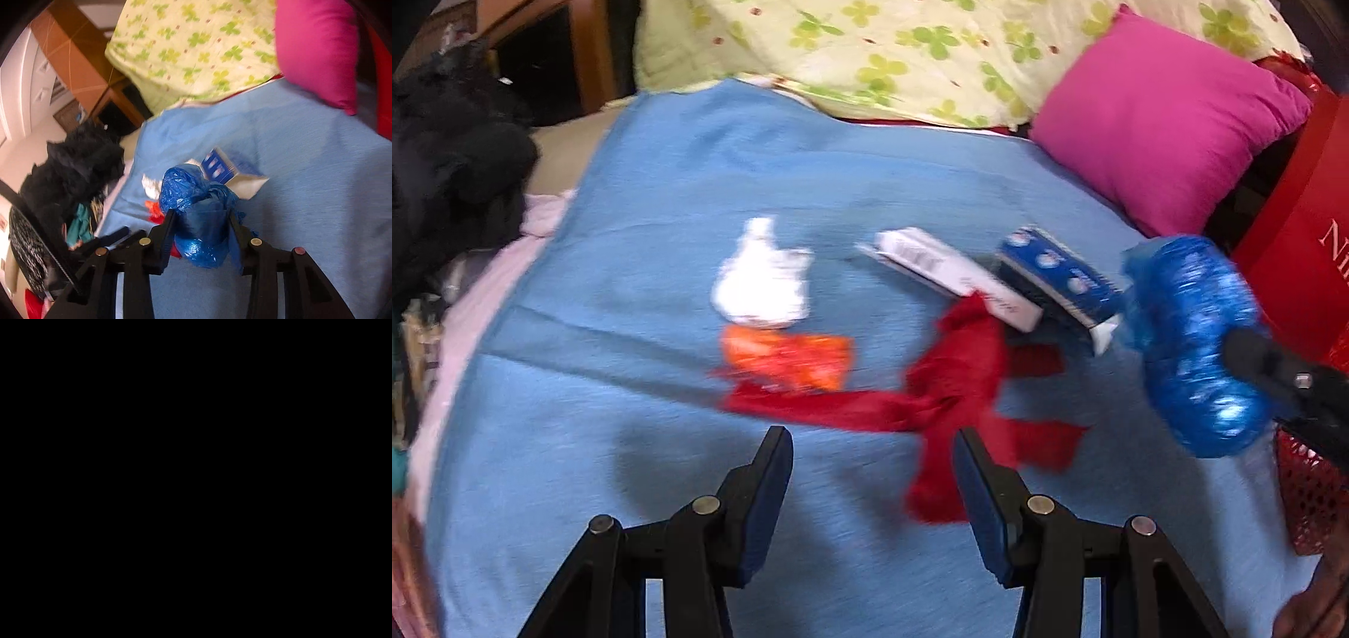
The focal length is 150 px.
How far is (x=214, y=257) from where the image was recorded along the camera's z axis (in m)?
0.098

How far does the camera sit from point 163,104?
944 millimetres

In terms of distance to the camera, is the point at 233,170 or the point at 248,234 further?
the point at 233,170

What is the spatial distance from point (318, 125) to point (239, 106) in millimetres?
276

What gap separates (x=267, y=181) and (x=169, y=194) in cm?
14.8

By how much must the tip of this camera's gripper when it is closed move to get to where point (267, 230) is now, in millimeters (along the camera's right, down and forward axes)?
(81, 32, 25)

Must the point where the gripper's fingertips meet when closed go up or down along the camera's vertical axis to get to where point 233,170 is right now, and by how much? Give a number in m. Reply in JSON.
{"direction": "up", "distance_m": 0.039}

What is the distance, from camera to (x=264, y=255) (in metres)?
0.061

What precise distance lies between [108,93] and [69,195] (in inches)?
26.76

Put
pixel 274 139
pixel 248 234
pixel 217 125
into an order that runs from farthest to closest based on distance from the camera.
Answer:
pixel 217 125 → pixel 274 139 → pixel 248 234

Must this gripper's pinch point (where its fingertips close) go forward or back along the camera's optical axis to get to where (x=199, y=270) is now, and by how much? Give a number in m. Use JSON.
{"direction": "forward", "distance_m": 0.039}

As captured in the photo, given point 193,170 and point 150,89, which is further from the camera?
point 150,89

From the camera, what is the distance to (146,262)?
0.200ft

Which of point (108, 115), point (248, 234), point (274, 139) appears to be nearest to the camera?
point (248, 234)

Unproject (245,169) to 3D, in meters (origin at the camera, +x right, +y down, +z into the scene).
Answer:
(0.066, -0.005, 0.205)

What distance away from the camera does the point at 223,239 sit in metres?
0.102

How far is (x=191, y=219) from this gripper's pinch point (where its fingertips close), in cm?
3.2

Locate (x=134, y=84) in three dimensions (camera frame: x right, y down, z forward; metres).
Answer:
(-0.468, -0.647, 0.895)

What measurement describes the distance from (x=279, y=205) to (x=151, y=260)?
0.162 m

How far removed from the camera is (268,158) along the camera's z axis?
0.739 ft

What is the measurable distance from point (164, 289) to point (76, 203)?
0.605m

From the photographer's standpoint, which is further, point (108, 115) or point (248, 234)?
point (108, 115)

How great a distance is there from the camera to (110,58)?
70.9 cm

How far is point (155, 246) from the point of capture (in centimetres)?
7.2

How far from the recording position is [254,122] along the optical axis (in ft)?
1.034

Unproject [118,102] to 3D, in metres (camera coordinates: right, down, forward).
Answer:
(-0.530, -0.467, 0.816)

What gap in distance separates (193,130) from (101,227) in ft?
1.552
